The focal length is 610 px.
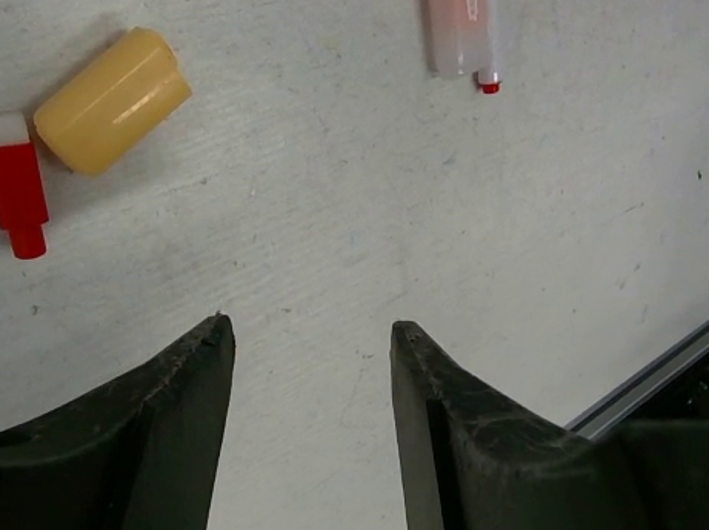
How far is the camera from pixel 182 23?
17.9cm

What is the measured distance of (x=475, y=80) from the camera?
0.258 m

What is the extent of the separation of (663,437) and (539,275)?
319mm

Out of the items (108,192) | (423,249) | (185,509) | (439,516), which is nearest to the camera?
(439,516)

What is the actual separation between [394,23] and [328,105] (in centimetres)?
3.9

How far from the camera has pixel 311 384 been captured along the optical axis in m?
0.271

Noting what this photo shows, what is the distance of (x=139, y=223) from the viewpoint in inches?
7.70

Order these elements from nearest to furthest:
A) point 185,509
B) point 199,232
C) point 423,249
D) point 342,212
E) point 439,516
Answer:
point 439,516, point 185,509, point 199,232, point 342,212, point 423,249

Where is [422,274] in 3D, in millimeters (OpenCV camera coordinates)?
(31, 4, 285)

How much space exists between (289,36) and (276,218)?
0.065 m

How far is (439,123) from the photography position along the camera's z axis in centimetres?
25.5

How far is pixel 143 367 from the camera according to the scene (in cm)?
10.9

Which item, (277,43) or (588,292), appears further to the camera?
(588,292)

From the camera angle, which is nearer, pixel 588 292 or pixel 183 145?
pixel 183 145

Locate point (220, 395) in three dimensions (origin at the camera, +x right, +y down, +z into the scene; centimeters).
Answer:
(-3.1, 3.1, 14.1)

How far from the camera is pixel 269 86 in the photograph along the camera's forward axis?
204mm

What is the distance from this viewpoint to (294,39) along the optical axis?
0.664 ft

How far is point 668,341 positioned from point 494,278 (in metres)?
0.245

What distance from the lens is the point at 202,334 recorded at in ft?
0.432

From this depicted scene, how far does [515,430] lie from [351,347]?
7.82 inches

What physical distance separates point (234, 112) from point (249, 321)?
8.2 centimetres

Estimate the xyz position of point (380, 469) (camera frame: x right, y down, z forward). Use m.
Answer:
(0.014, 0.111, 0.327)
